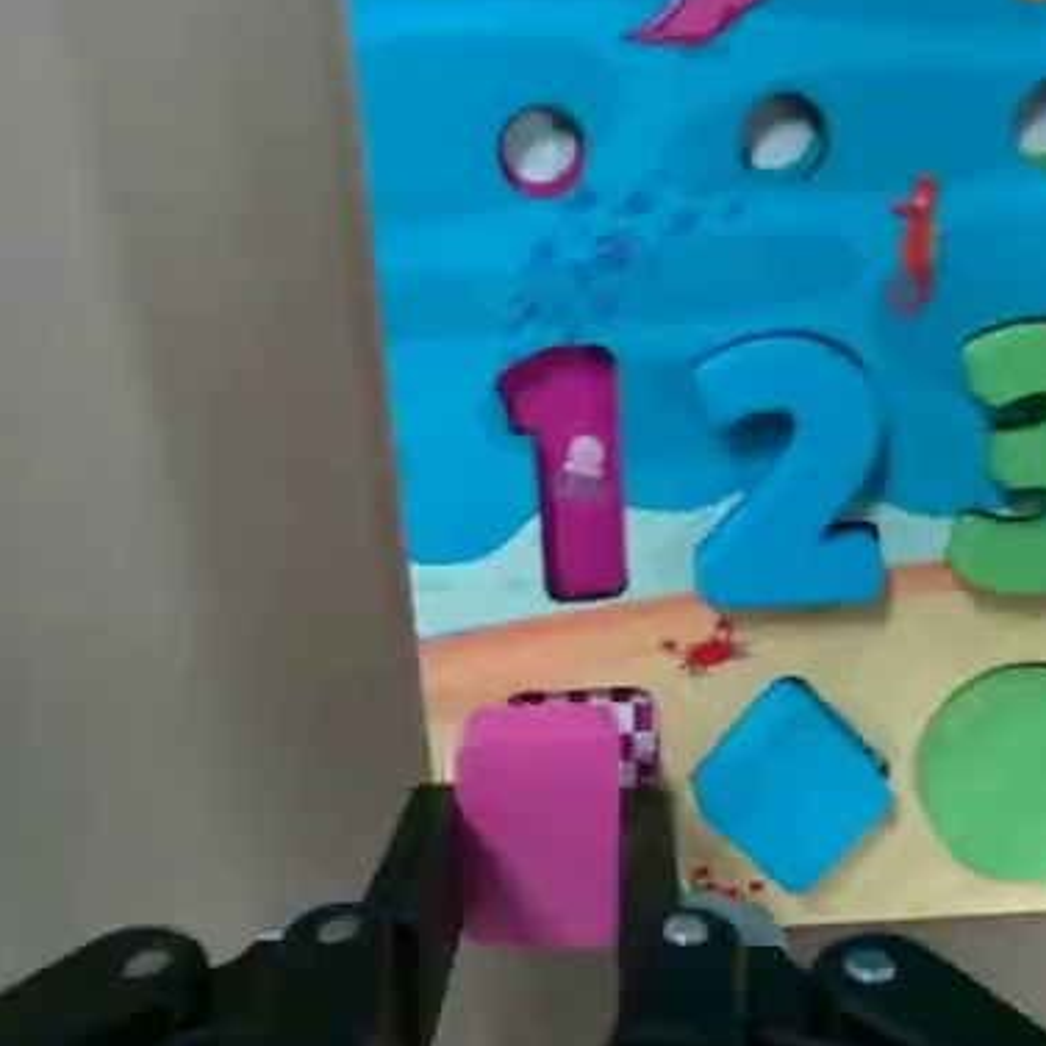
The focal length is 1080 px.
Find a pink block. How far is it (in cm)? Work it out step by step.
Pixel: (536, 783)
Edge pixels: (538, 708), (538, 944)
Span in pixels = 944 - 708 = 236 px
Physical span ≈ 3.2 cm
Distance from the camera = focal length × physical span / span in pixels = 1080 × 3.2 / 236 = 14.6 cm
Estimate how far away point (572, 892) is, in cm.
14.4
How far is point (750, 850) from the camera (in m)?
0.179
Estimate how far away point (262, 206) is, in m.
0.159
